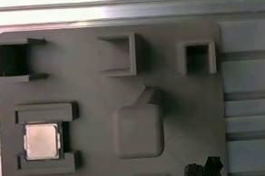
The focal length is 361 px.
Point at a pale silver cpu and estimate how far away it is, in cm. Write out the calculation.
Pixel: (42, 140)
Edge pixels: (23, 142), (60, 142)
Size in the image = 60 − 23 = 37 px
Physical size ≈ 3.4 cm
Depth = focal length × physical size / size in the image = 361 × 3.4 / 37 = 33.2 cm
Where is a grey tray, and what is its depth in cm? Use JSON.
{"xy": [191, 126], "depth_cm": 35.2}
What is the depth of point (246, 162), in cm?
35.8
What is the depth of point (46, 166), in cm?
33.8
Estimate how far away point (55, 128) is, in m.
0.34
